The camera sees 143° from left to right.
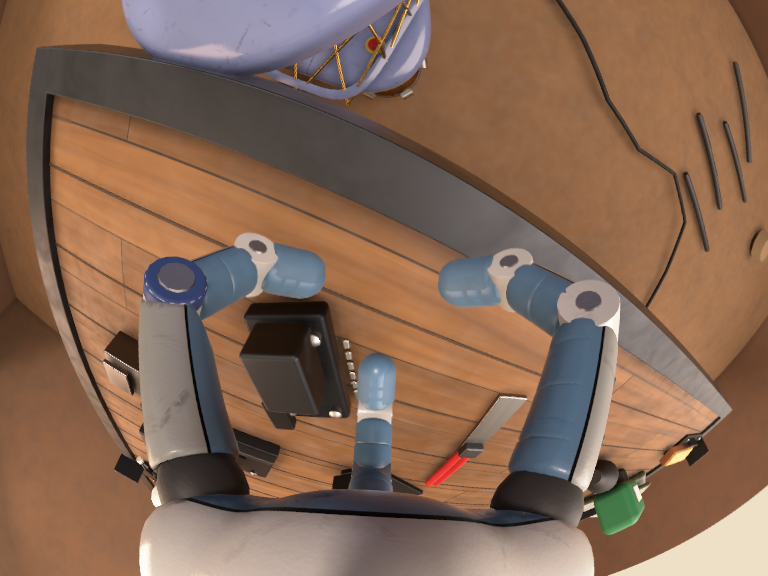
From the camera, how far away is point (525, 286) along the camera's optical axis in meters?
0.085

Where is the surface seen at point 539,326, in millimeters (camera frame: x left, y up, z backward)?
(-46, -11, -82)

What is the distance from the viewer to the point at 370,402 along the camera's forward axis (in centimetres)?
13.6

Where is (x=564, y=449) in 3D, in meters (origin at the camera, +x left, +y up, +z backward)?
(-0.033, -0.030, -0.044)

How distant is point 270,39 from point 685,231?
1841 mm

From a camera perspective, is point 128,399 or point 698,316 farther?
point 698,316

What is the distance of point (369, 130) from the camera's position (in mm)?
206

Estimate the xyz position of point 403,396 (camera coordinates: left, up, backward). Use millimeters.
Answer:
(-26, -145, -391)

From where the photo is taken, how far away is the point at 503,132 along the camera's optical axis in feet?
2.930

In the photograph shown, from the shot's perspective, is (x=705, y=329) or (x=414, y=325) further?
(x=705, y=329)

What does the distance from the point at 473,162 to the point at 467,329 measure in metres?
0.824

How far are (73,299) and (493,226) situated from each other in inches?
24.55

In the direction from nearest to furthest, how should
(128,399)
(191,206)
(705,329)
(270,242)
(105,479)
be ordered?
(270,242)
(191,206)
(128,399)
(105,479)
(705,329)

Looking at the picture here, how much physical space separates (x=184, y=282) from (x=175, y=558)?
0.062 m

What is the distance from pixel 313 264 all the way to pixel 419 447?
0.472 m

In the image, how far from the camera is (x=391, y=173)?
0.723ft

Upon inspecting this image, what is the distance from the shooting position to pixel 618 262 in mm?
1141

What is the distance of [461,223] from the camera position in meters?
0.241

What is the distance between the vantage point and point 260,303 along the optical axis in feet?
0.998

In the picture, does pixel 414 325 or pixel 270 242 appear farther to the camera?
pixel 414 325

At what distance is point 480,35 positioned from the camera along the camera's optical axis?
71.1 cm

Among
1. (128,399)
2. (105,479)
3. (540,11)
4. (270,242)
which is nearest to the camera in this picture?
(270,242)

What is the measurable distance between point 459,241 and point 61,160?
48.3 cm
